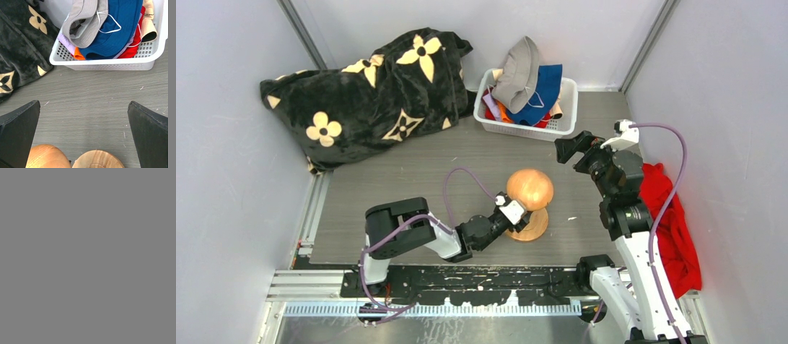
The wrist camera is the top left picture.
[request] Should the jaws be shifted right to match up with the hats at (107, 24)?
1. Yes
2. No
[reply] 1.
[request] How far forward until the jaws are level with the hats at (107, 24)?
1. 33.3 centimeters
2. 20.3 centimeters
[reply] 1.
